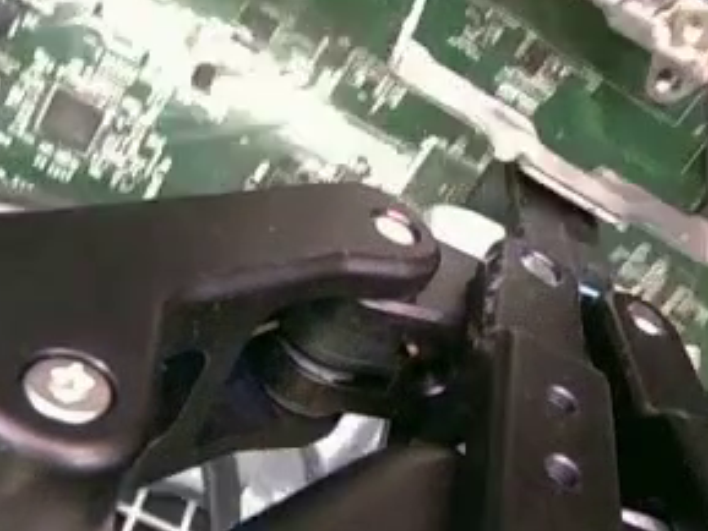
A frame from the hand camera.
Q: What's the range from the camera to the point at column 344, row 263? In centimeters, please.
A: About 10.7 centimeters.
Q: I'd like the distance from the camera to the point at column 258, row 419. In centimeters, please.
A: Roughly 11.2 centimeters.
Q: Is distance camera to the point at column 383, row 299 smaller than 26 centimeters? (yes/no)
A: yes
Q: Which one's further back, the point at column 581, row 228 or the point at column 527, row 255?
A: It would be the point at column 581, row 228.
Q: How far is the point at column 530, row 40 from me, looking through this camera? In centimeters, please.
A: It's roughly 19.6 centimeters from the lens.
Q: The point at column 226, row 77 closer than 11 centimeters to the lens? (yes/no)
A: no
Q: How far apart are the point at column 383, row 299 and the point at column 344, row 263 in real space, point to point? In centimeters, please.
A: Estimated: 0.9 centimeters.
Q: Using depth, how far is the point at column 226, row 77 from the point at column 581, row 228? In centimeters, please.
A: They're about 8.9 centimeters apart.
